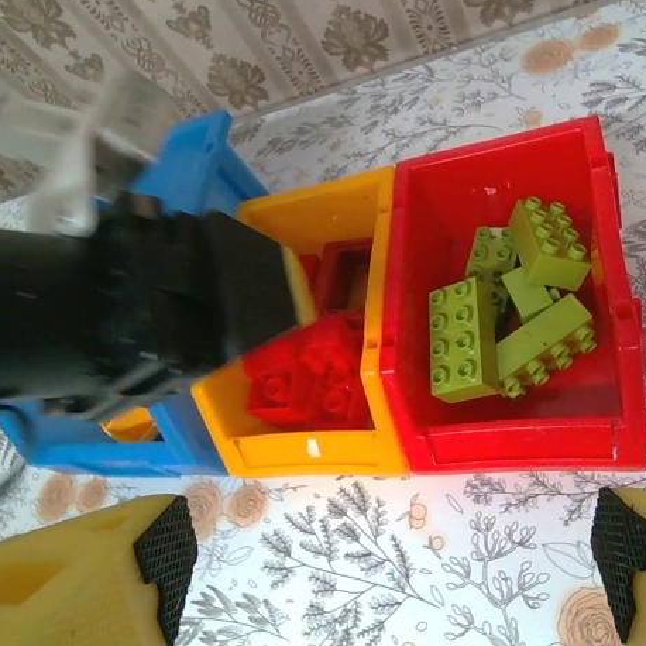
If the green lego near column 461, row 311 were picked up and set down at the yellow container near column 346, row 209, it would have traveled across the image to the left.
the on-screen vertical direction for getting the green lego near column 461, row 311 to the yellow container near column 346, row 209 is up
